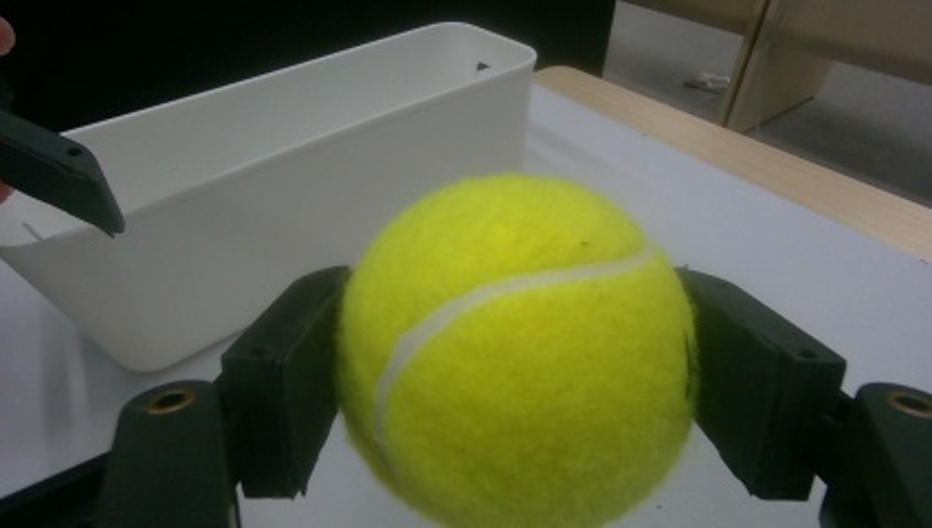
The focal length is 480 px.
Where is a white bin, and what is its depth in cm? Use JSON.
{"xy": [262, 170], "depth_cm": 21.4}
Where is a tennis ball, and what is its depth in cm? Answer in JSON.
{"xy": [515, 315], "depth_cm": 6.8}
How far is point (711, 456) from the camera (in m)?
0.20
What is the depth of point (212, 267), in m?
0.22
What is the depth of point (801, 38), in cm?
136.0
